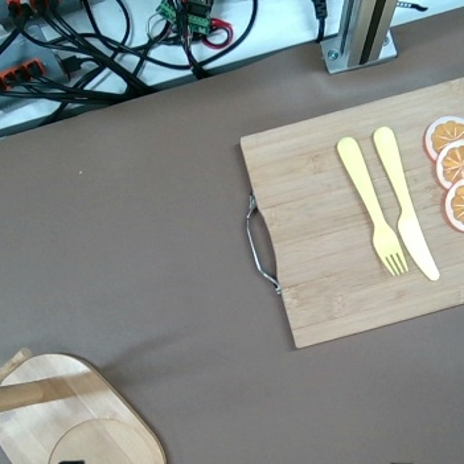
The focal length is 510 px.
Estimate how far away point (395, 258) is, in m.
0.541
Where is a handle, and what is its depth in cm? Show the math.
Pixel: (349, 148)
Edges: (343, 137), (380, 224)
Apparent size = sqrt((380 - 343)^2 + (224 - 137)^2) = 95 px
Real size: about 10.2 cm
Depth = focal length * real size / apparent size = 510 * 10.2 / 95 = 54.8 cm
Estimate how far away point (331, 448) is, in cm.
54.6
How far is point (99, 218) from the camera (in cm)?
57.6
